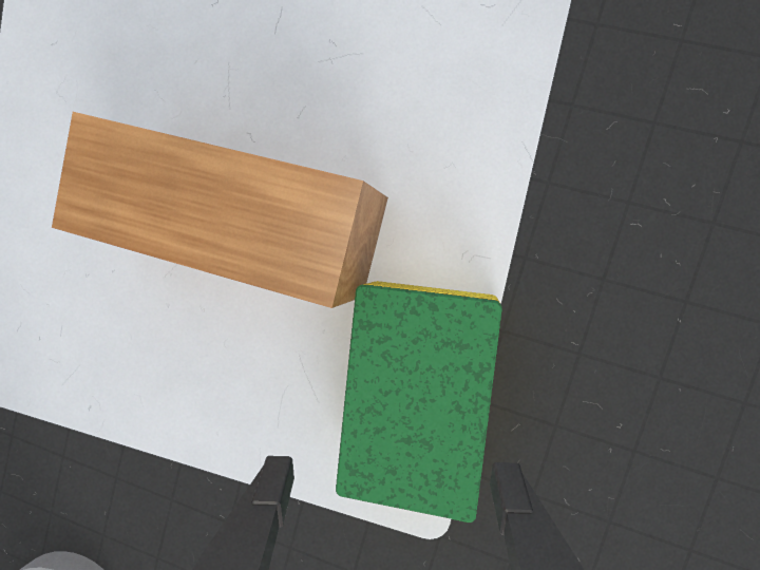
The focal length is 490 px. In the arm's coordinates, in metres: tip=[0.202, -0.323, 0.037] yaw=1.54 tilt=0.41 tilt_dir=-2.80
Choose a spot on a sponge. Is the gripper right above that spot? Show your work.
Sponge: pixel (418, 398)
Where the gripper would land: (421, 394)
Gap right in the picture ~ -0.001 m
Gap up in the picture ~ -0.002 m
Picture right, in the arm's axes = (cos(yaw), sin(yaw)) = (cos(1.54), sin(1.54)) = (0.031, 1.000)
Picture up, in the arm's axes = (-sin(yaw), cos(yaw)) = (-1.000, 0.031)
Move = gap right * picture right + gap up * picture up = -0.001 * (0.031, 1.000) + (-0.002) * (-1.000, 0.031) = (0.002, -0.001) m
Target = tip + move = (0.202, -0.323) + (0.002, -0.001) = (0.204, -0.324) m
Distance to move = sqrt(0.002**2 + (-0.001)**2) = 0.002 m
Lined up (within 0.02 m)? 0.002 < 0.02, so yes
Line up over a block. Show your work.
Block: pixel (220, 210)
Where the gripper would land: (421, 394)
Gap right in the picture ~ -0.091 m
Gap up in the picture ~ 0.084 m
Picture right, in the arm's axes = (cos(yaw), sin(yaw)) = (cos(1.54), sin(1.54)) = (0.031, 1.000)
Picture up, in the arm's axes = (-sin(yaw), cos(yaw)) = (-1.000, 0.031)
Move = gap right * picture right + gap up * picture up = -0.091 * (0.031, 1.000) + 0.084 * (-1.000, 0.031) = (-0.087, -0.088) m
Target = tip + move = (0.202, -0.323) + (-0.087, -0.088) = (0.115, -0.411) m
Distance to move = sqrt((-0.087)**2 + (-0.088)**2) = 0.124 m
Lined up before the move (within 0.02 m)? 0.124 >= 0.02, so no
